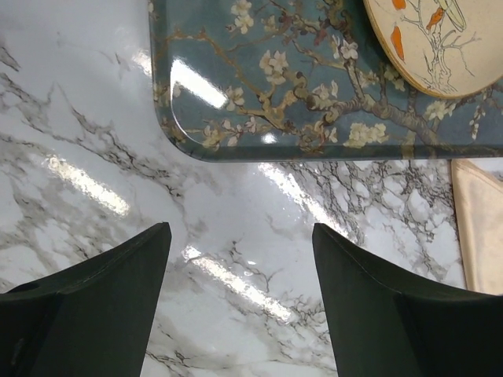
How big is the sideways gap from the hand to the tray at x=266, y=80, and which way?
From here, 16 millimeters right.
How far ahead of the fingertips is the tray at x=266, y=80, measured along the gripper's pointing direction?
Around 147 millimeters forward.
